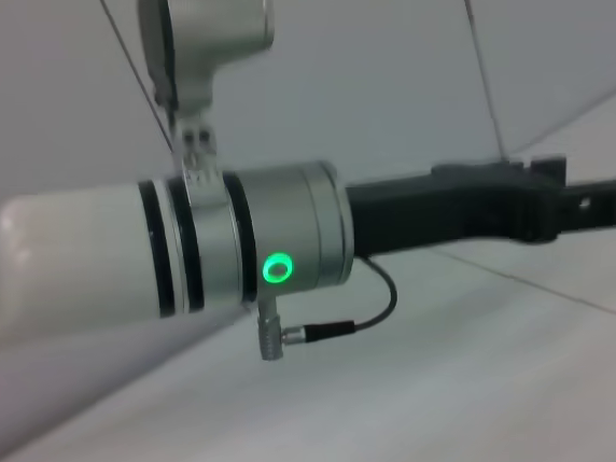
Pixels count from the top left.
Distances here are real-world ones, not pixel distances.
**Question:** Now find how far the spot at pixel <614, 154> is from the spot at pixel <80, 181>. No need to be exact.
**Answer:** Looks like 58 cm.

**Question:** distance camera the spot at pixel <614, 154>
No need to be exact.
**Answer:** I'd say 75 cm.

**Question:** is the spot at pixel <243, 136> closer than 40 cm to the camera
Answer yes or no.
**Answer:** No.

